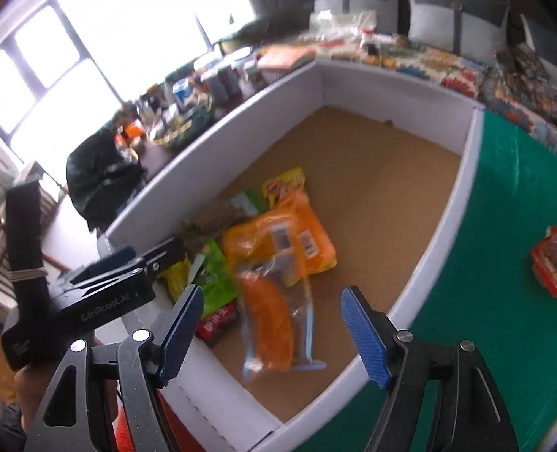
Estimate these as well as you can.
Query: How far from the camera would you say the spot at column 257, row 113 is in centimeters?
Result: 33.8
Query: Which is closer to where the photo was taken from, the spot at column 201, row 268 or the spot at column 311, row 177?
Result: spot at column 201, row 268
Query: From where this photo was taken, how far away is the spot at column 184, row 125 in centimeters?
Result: 59.3
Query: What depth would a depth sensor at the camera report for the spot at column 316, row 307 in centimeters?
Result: 23.1
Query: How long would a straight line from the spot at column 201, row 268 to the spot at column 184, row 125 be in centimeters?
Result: 49.8
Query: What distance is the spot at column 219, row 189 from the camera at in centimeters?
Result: 36.4
